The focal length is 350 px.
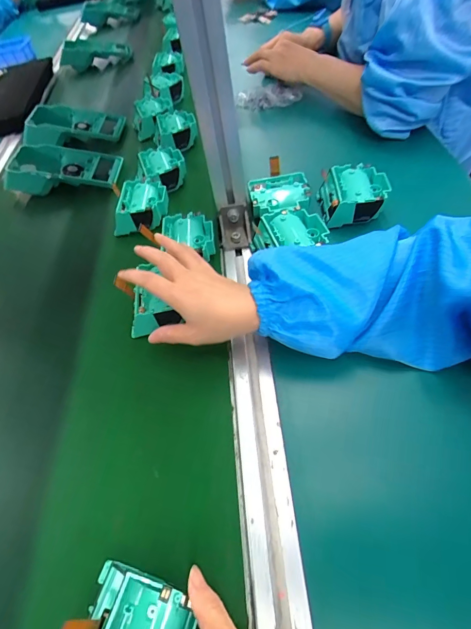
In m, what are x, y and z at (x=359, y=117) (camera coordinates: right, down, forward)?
(0.201, -0.318, 0.573)

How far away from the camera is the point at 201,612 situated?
221 mm

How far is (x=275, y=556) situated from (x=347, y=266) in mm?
238

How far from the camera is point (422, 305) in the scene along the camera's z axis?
313 millimetres

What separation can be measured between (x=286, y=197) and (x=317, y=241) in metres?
0.083

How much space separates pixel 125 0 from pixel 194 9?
56.52 inches

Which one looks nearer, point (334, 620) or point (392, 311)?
point (392, 311)

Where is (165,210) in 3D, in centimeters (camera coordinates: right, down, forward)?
(-9.8, -14.5, 49.5)

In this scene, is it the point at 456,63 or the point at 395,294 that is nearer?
the point at 395,294

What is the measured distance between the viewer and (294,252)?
12.80 inches

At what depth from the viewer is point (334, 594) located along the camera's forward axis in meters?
0.398

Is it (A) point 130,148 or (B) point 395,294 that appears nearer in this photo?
(B) point 395,294

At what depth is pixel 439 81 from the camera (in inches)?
18.33

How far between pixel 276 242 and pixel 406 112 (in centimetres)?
29.8

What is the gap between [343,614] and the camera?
0.384m

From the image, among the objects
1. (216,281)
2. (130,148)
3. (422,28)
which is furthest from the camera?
(130,148)

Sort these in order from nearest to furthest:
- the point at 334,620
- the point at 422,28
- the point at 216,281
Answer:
the point at 216,281 → the point at 334,620 → the point at 422,28

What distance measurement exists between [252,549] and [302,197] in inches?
14.68

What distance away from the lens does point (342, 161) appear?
60.6cm

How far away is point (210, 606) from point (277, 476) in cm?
9.9

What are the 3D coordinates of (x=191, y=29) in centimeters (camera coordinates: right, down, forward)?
(-3.9, -24.7, 30.8)

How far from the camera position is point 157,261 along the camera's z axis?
354 millimetres

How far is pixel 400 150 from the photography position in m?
0.540
